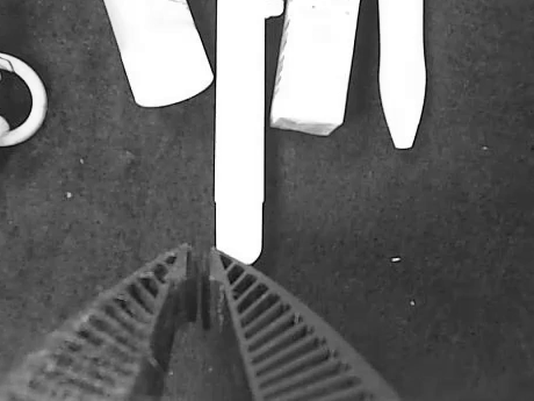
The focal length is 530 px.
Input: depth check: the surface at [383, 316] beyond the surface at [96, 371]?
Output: yes
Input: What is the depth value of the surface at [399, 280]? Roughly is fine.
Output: 147 mm
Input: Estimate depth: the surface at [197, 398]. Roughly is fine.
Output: 146 mm
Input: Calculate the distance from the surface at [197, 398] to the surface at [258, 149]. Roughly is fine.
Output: 70 mm
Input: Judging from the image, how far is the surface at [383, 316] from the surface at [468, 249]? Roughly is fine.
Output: 29 mm
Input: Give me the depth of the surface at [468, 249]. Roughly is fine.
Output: 148 mm
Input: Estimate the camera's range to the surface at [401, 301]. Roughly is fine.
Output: 146 mm
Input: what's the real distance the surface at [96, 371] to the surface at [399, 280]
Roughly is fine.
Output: 88 mm
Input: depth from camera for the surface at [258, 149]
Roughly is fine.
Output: 141 mm
